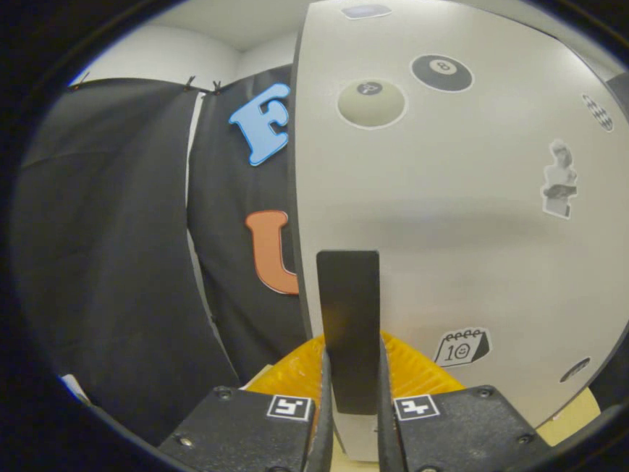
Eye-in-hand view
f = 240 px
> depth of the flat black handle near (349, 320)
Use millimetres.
112 mm, roughly.
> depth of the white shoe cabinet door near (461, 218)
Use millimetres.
146 mm, roughly.
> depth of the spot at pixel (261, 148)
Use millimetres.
779 mm, roughly.
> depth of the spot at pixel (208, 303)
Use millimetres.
856 mm, roughly.
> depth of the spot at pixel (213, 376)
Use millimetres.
758 mm, roughly.
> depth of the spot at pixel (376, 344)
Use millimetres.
108 mm, roughly.
